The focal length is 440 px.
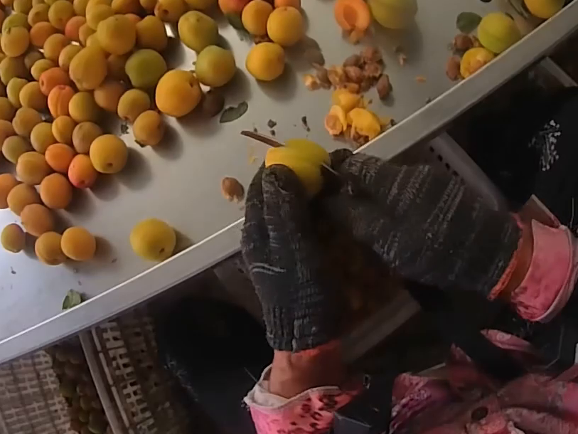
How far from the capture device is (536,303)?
25.4cm

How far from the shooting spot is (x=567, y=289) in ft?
0.80

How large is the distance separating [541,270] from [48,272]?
52.1 cm

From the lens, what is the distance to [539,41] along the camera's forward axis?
36.0 cm

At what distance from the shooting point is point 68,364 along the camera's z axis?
84.8cm

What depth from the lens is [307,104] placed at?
1.549 feet

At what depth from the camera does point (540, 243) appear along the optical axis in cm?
25.3

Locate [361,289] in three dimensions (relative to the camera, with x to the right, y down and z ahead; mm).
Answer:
(109, 110, 647)

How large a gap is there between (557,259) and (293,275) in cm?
17.3

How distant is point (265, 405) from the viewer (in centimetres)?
29.5

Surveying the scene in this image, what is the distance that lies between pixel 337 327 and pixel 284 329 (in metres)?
0.38

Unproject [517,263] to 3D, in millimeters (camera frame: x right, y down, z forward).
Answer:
(144, 35, 248)

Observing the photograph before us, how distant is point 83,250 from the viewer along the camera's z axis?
18.37 inches

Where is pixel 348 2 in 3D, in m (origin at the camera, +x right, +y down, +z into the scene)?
(0.068, -0.223, 0.422)

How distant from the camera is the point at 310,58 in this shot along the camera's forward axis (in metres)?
0.46
